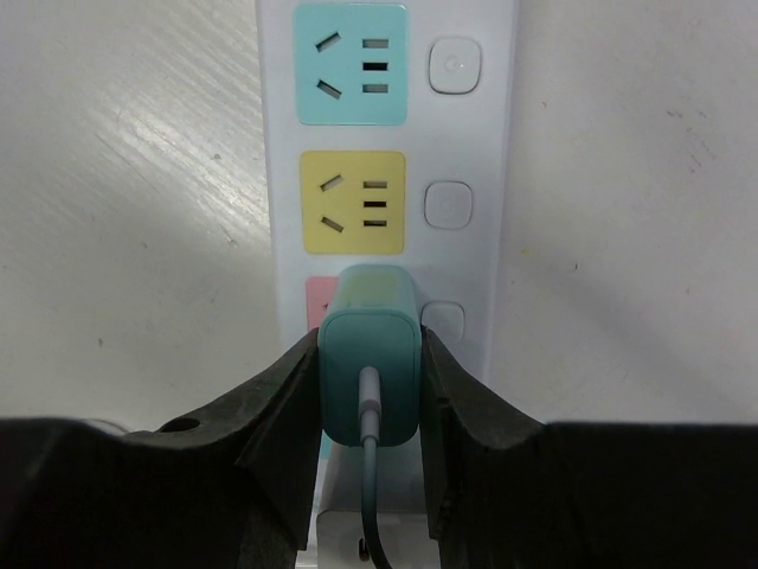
Straight-line check: does the teal plug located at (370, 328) lie within 1 cm of the fingertips? Format: JSON
Answer: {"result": false}
Is 2 cm of forward travel enough to carry the fingertips beyond the point where they line up with the power strip? Format: JSON
Answer: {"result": false}
Vertically in the image, from the teal plug to the power strip: up or down? Format: JSON
Answer: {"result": "up"}
